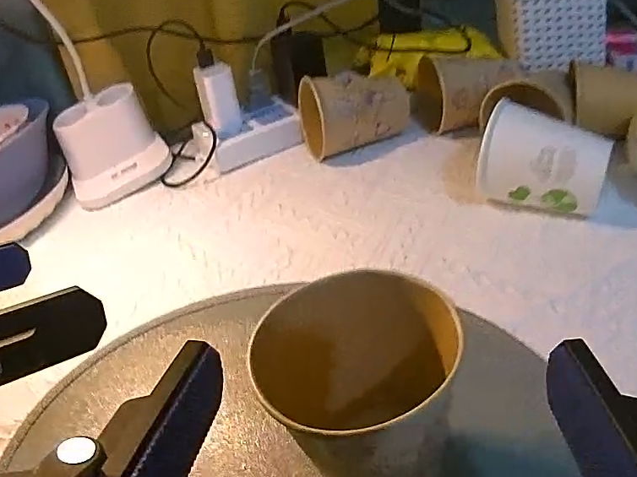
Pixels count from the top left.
[request] To set a cup at the far right of the pair in the image, next to which object should it go, the white cup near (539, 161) or the desk lamp?
[reply] the white cup
[request] Drag the white cup horizontally toward the nearest side edge of the frame. Which of its sides is at the back, right or left?
[reply] left
[request] If the power strip slid steadily leftward across the picture while the desk lamp stayed put, would their side-to-side gap shrink at first?
[reply] yes
